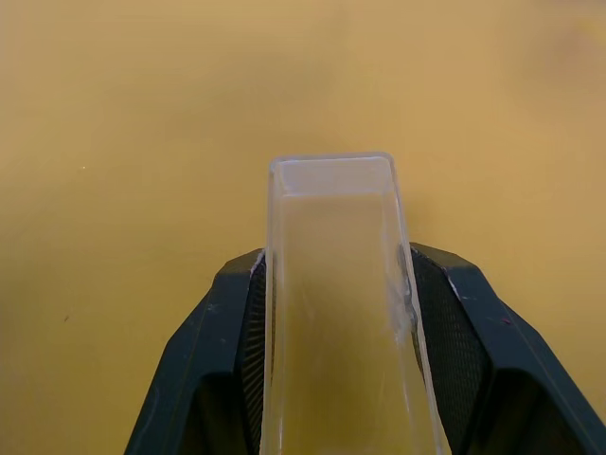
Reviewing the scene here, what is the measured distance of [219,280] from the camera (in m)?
0.07

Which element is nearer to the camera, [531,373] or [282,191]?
[531,373]

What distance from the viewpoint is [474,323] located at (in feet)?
0.20

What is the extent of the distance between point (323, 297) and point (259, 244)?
0.079 ft

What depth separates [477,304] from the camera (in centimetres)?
6.5

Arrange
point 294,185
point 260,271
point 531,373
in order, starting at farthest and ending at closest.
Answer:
1. point 294,185
2. point 260,271
3. point 531,373

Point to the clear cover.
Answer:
(331, 285)

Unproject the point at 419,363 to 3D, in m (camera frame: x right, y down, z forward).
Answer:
(0.026, 0.031, 0.083)

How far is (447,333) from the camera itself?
70 mm

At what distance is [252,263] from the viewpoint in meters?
0.08

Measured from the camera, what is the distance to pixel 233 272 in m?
0.07

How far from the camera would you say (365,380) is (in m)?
0.09

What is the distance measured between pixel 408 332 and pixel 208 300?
0.180ft

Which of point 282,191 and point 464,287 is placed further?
point 282,191

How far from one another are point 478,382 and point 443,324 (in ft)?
0.04

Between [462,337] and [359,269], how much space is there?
4.3cm

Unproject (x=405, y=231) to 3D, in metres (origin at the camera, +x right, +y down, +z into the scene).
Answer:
(0.030, 0.002, 0.107)

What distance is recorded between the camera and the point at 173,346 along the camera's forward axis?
0.204 feet
